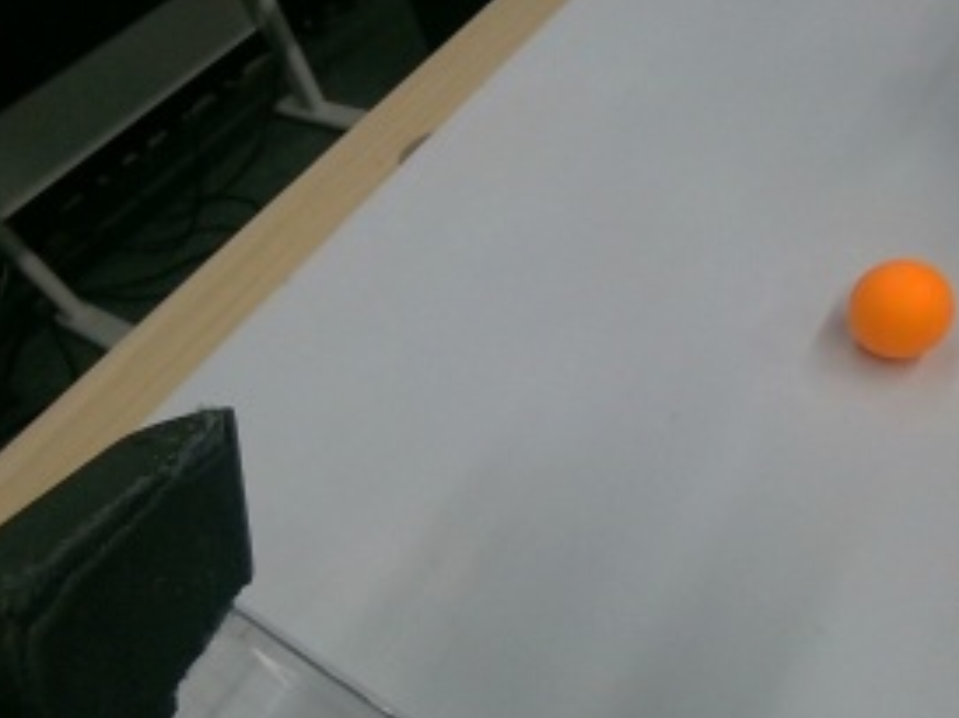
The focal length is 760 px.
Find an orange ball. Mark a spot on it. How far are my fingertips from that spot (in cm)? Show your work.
Where the fingertips would meet: pixel (614, 435), depth: about 11.4 cm
Orange ball: pixel (901, 306), depth: about 29.6 cm
Ahead = object depth - fingertip depth = 29.6 - 11.4 = 18.2 cm
Right of the fingertips: about 12.8 cm
Down from the fingertips: about -3.8 cm
Total distance = sqrt(ahead^2 + right^2 + down^2) = sqrt(18.2^2 + 12.8^2 + (-3.8)^2) = 22.6 cm
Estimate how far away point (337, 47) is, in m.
2.167
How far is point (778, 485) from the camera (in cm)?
29.9
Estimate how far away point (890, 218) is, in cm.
37.2
